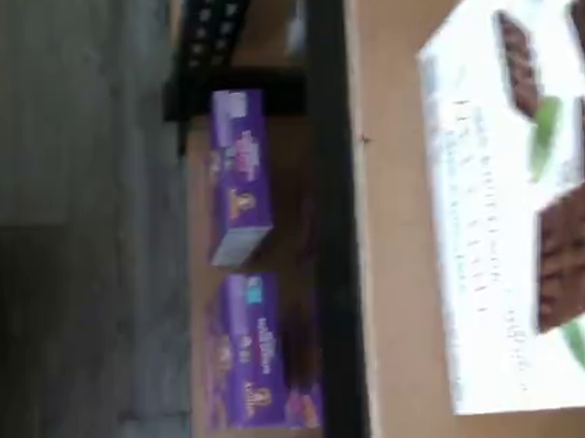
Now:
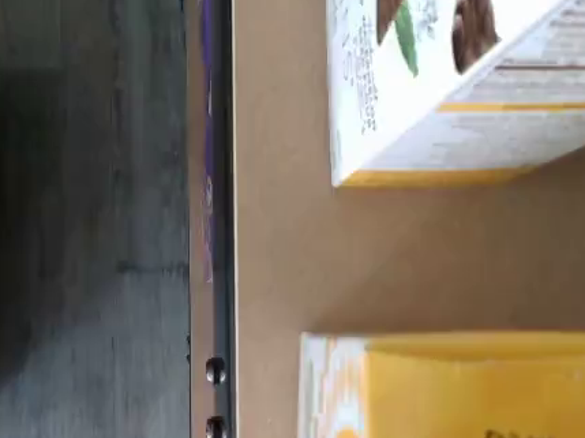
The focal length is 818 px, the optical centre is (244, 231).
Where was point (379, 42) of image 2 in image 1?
[538, 333]
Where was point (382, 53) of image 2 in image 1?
[542, 342]
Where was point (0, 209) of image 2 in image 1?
[4, 361]
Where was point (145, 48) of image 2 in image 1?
[145, 204]
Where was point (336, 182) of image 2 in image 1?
[459, 412]
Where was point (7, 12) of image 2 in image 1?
[15, 172]
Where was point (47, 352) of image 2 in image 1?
out of view
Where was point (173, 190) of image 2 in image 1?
[173, 338]
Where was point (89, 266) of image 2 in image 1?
[91, 416]
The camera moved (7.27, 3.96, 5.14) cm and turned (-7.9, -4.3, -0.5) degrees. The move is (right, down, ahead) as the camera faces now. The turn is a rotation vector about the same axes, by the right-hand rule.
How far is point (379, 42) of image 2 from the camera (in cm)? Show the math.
Same point in image 1: (538, 333)
Lens distortion: small
With the camera's turn undone = (538, 333) rotated by (7.9, 4.3, 0.5) degrees = (606, 224)
Parallax in x = 606 - 379 = 227 px
Pixels from centre = 606 - 244 = 362 px
Depth = (focal length * move right - pixels from centre * move ahead) / parallax = (818 * 7.27 - 362 * 5.14) / 227 = (5946.86 - 1860.68) / 227 = 4086.18 / 227 = 18.0 cm
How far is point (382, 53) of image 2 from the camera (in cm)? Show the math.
Same point in image 1: (542, 342)
Lens distortion: small
With the camera's turn undone = (542, 342) rotated by (7.9, 4.3, 0.5) degrees = (610, 233)
Parallax in x = 610 - 382 = 228 px
Pixels from centre = 610 - 244 = 366 px
Depth = (focal length * move right - pixels from centre * move ahead) / parallax = (818 * 7.27 - 366 * 5.14) / 228 = (5946.86 - 1881.24) / 228 = 4065.62 / 228 = 17.8 cm
